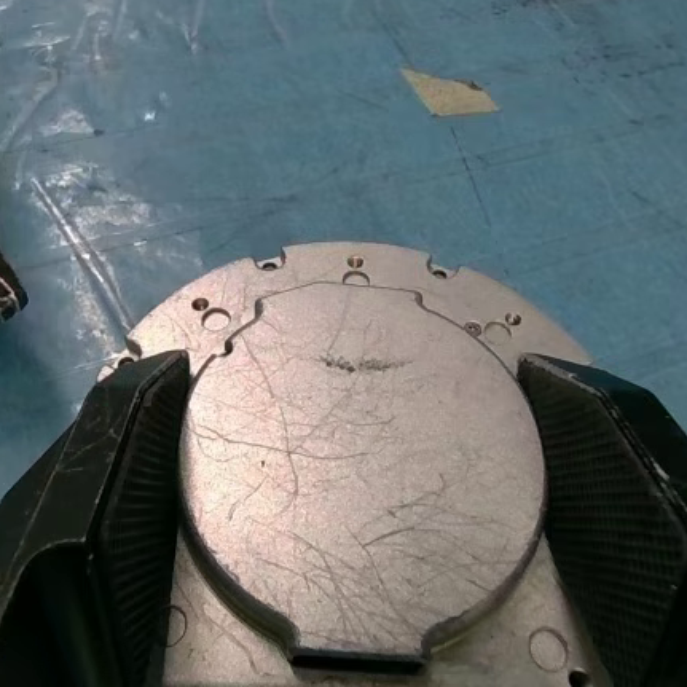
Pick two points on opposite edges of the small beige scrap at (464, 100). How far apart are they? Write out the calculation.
Real span ~ 2.7 cm
Edges: (417, 91), (498, 107)
Span in the image = sqrt((498 - 417)**2 + (107 - 91)**2) = 83 px
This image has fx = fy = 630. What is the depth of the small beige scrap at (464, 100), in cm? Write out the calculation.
Distance from the camera = focal length * real span / span in the image = 630 * 2.7 / 83 = 20.5 cm
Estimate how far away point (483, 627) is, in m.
0.078
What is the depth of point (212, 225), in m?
0.174
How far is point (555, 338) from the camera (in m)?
0.109
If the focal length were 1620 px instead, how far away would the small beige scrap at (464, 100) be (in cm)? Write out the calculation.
Distance from the camera = focal length * real span / span in the image = 1620 * 2.7 / 83 = 52.7 cm
